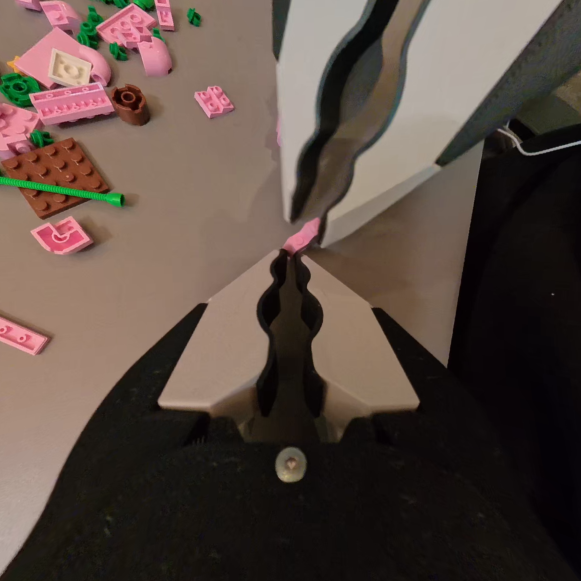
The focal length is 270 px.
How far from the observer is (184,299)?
137 mm

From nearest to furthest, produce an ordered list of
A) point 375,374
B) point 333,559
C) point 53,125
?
point 333,559, point 375,374, point 53,125

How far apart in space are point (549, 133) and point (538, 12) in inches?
8.46

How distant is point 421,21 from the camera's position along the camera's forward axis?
0.06 m

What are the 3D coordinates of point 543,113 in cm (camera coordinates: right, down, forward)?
(33.1, -23.2, 33.6)

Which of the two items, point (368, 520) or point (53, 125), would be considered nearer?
point (368, 520)

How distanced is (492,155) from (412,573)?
28.6 centimetres

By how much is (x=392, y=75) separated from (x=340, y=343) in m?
0.23

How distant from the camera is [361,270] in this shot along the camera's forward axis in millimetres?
164

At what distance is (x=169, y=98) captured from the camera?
15.5 centimetres

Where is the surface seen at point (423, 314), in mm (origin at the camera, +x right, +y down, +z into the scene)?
(84, 14, 168)

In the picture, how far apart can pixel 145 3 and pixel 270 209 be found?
144 mm

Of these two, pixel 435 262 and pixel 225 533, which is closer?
pixel 225 533

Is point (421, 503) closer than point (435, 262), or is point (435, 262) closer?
point (421, 503)

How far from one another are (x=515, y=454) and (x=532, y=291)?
89 millimetres

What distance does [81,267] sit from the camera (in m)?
0.13

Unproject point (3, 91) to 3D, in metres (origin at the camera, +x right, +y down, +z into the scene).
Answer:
(-0.138, -0.097, 0.129)

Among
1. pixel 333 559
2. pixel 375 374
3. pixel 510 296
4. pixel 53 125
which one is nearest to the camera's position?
pixel 333 559

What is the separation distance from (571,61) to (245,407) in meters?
0.11

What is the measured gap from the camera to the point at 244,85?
169mm

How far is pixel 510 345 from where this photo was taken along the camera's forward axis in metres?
0.15

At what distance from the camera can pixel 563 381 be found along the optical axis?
130 mm

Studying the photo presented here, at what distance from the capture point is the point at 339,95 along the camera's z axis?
9.5 cm
